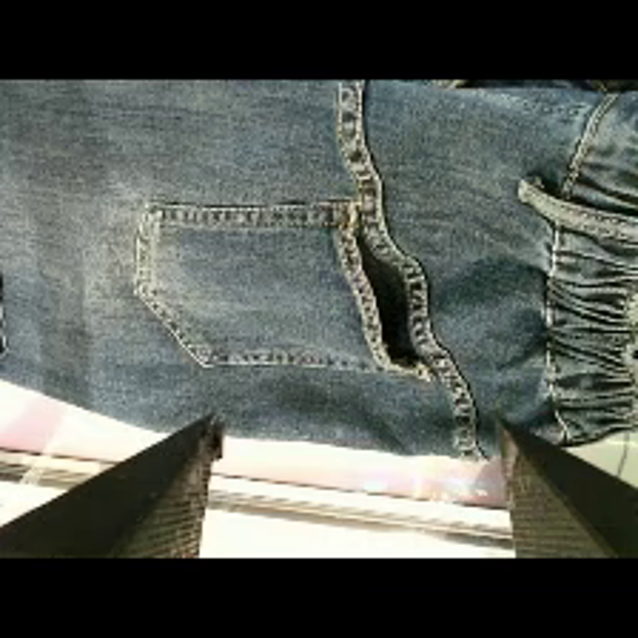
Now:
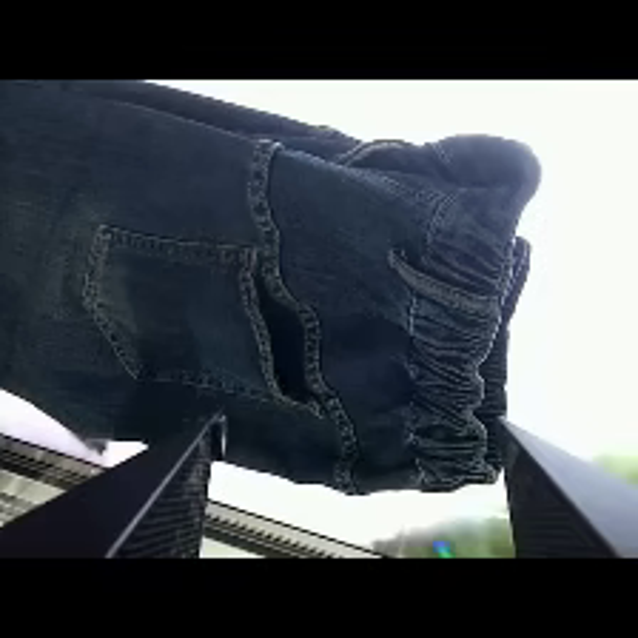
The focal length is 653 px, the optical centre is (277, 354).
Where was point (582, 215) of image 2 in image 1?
hidden
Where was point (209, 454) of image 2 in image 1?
on the gripper
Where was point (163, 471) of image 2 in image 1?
on the gripper
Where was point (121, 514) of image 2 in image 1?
on the gripper
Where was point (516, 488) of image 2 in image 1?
on the gripper
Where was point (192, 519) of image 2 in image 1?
on the gripper
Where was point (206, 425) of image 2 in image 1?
on the gripper
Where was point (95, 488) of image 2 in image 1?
on the gripper
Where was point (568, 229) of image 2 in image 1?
hidden
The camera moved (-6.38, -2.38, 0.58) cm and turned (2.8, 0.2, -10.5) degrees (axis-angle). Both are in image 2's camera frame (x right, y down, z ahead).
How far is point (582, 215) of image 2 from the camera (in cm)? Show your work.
Match in image 1: hidden, so can't triangulate
Depth ≈ 32.6 cm
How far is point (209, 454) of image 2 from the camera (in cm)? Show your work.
Match in image 1: it moves with the camera, so can't triangulate
Depth ≈ 15.9 cm
